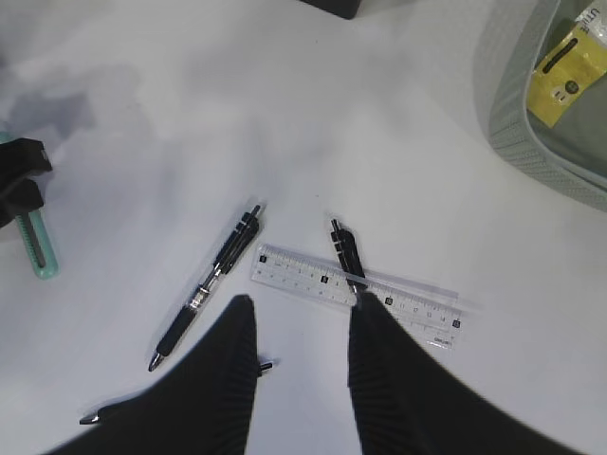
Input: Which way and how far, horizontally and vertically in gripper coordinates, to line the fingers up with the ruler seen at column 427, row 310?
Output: 98 mm to the right, 142 mm down
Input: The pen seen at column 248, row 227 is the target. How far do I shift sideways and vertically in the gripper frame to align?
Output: 36 mm to the left, 84 mm down
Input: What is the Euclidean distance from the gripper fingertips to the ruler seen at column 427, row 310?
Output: 255 mm
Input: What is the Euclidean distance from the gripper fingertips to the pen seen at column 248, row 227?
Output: 234 mm
